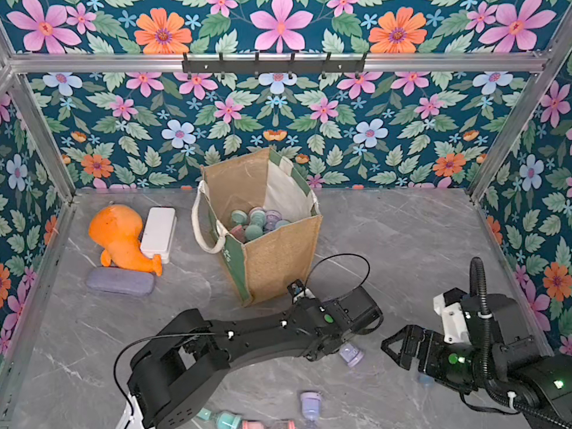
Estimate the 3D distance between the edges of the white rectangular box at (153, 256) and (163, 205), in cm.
14.6
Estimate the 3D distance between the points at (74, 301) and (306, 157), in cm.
70.0
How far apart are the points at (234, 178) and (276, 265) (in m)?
0.236
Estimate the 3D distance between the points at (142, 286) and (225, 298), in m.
0.197
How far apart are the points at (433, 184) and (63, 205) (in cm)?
109.4
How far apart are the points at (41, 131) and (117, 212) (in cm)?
28.2
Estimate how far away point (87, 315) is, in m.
0.990
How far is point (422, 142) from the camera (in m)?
1.144
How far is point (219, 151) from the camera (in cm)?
116.5
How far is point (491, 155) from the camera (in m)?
1.153
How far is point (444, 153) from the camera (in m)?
1.167
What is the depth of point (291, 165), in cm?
95.5
